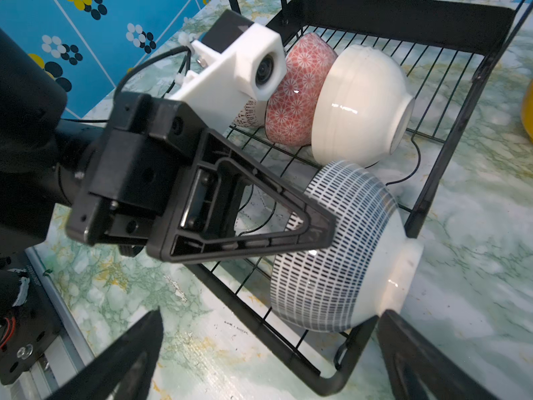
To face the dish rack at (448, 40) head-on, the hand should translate 24.3 cm right and 12.8 cm up.
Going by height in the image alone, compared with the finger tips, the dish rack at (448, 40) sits higher.
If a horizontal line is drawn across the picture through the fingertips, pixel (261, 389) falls below it.
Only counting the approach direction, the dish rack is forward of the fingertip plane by 29.3 cm.
